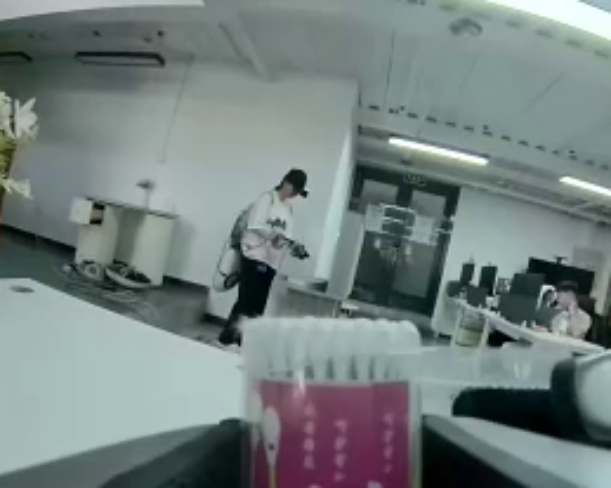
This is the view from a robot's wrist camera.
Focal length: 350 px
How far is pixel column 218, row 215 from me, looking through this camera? 3.59 m
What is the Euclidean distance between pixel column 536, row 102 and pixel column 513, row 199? 2.32 m
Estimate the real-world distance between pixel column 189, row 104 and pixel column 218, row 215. 1.31 m
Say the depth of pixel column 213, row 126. 3.66 m
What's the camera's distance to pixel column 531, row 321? 2.66 m
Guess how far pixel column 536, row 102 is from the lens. 2.91 m
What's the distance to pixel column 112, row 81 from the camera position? 3.86 m
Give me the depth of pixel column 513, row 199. 4.91 m
